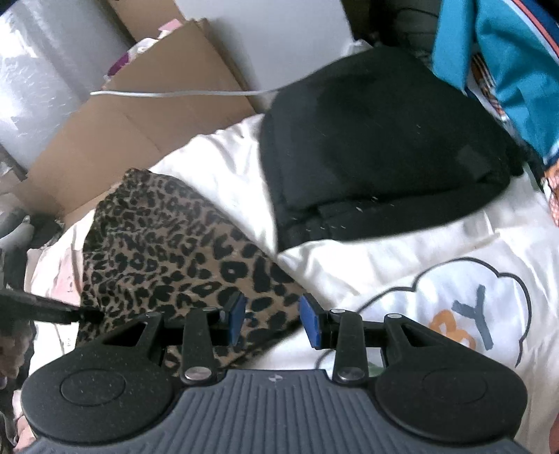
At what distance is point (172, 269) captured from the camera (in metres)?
0.27

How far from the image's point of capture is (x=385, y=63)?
29.4 centimetres

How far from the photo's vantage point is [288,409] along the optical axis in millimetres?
46

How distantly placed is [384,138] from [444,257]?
12.5cm

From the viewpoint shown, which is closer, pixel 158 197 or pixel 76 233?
pixel 158 197

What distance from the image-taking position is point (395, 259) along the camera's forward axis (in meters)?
0.19

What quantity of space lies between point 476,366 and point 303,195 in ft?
0.65

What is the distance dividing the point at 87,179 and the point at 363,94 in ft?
2.20

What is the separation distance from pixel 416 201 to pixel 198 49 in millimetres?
381

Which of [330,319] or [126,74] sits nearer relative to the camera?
[330,319]

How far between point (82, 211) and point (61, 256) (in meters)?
0.20

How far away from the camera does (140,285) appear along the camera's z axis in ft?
0.88

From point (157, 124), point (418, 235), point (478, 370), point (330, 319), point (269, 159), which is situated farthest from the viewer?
point (157, 124)

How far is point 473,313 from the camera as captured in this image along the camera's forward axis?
5.51 inches

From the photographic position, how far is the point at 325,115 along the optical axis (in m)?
0.26

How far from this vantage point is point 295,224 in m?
0.24

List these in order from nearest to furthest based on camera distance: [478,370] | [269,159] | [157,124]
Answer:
[478,370] → [269,159] → [157,124]

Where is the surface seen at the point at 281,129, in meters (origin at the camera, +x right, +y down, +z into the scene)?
(0.004, -0.127, 0.293)

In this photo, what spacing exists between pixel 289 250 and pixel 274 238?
0.02m

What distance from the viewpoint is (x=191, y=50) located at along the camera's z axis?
1.036 feet

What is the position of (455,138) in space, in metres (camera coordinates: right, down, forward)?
(0.172, -0.093, 0.194)

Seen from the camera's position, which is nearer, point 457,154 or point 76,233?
point 457,154

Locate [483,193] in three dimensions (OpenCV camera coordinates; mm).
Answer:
(179, -36, 170)
